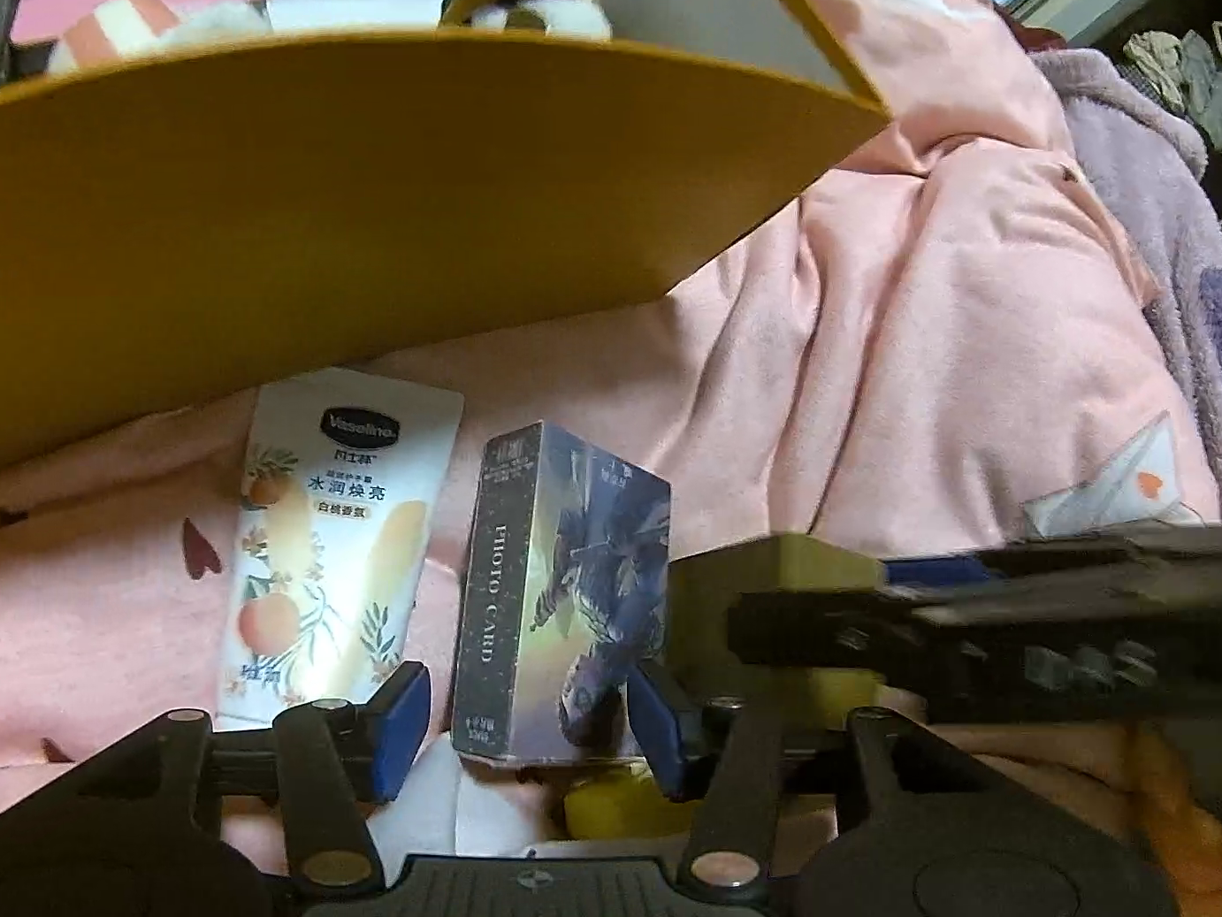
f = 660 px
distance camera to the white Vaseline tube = 0.151m
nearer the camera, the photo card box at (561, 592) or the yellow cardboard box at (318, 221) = The yellow cardboard box
